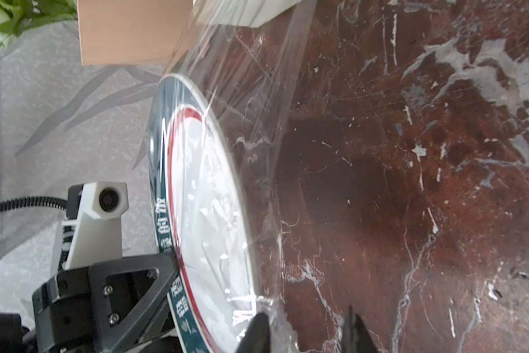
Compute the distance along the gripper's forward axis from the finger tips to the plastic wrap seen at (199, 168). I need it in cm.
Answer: 10.8
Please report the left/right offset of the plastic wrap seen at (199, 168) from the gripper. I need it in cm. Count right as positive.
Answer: -6.4
